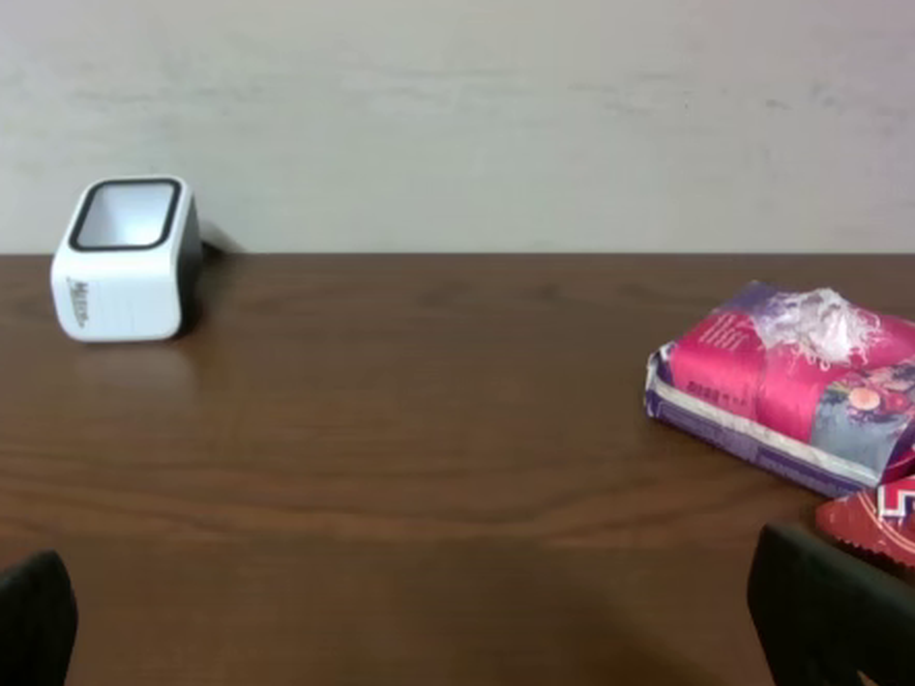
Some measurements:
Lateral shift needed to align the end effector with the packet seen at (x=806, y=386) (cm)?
Around 20 centimetres right.
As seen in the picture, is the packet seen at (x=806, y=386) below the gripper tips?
No.
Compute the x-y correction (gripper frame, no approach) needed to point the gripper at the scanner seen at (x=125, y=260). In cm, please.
Move the gripper 19 centimetres left and 6 centimetres down.
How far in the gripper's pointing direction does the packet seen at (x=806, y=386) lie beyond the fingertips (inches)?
Around 9 inches to go.
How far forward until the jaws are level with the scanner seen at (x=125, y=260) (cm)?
Approx. 37 centimetres.
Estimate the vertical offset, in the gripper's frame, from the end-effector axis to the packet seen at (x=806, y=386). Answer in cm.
The TCP, moving up or down in the gripper's frame to center on the packet seen at (x=806, y=386), needs to go 8 centimetres down.
